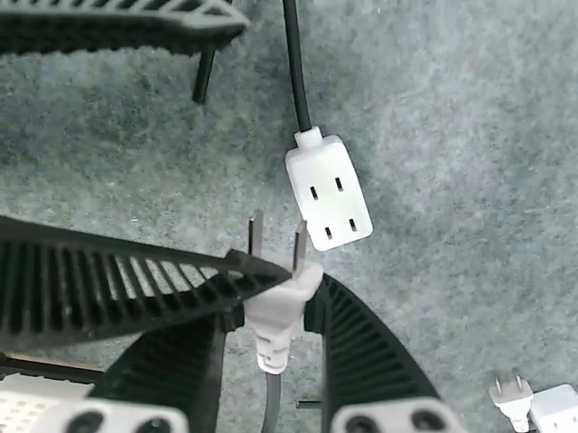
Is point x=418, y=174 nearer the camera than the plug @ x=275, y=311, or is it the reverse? The plug @ x=275, y=311.
